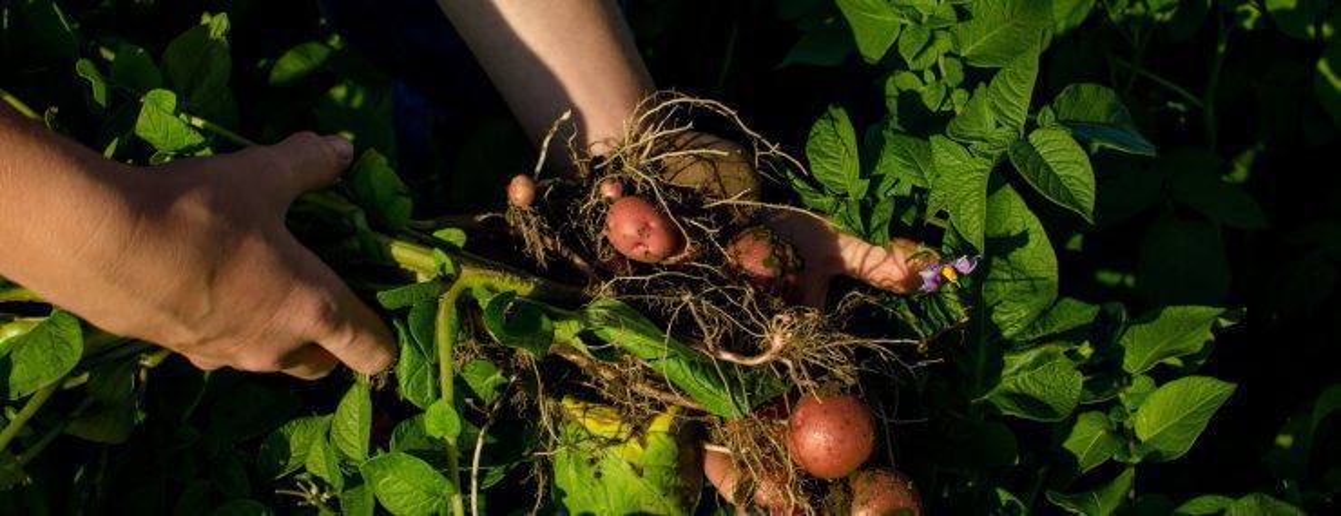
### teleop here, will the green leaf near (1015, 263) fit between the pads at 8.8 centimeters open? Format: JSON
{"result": true}

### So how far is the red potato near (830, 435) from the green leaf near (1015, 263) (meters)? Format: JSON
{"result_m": 0.135}

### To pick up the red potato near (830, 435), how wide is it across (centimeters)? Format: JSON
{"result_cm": 4.6}

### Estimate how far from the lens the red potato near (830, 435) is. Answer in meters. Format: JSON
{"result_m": 0.947}

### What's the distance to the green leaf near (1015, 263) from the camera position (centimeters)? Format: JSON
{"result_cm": 95.7}

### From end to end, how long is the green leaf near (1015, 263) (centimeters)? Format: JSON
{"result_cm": 7.8}

